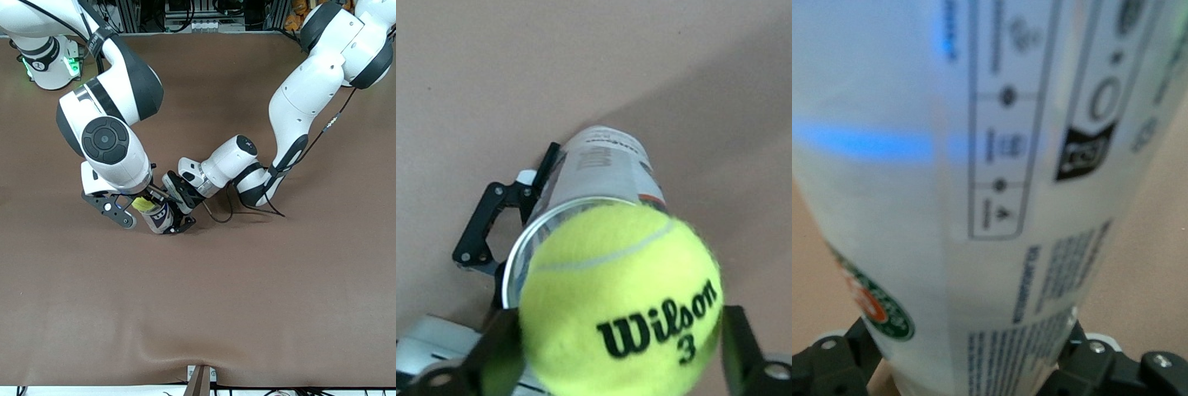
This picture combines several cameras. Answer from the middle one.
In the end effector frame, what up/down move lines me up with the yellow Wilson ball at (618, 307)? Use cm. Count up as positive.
2.3
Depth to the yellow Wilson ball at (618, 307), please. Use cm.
12.5
